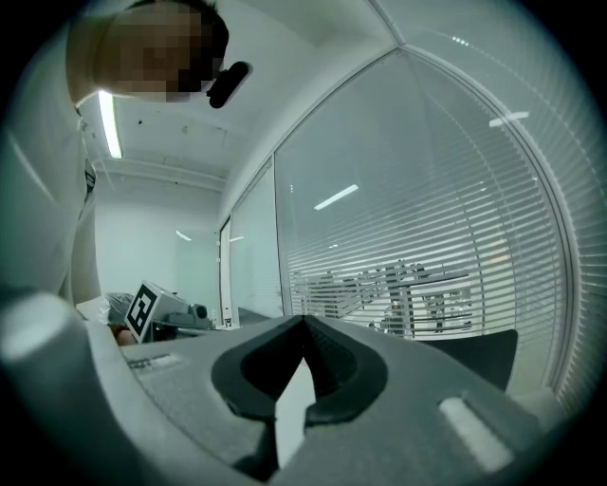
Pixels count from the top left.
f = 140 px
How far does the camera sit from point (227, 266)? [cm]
Around 199 cm

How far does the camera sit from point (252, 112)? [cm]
Around 166 cm

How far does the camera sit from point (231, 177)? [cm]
Around 222 cm

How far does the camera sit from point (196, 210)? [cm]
Around 244 cm

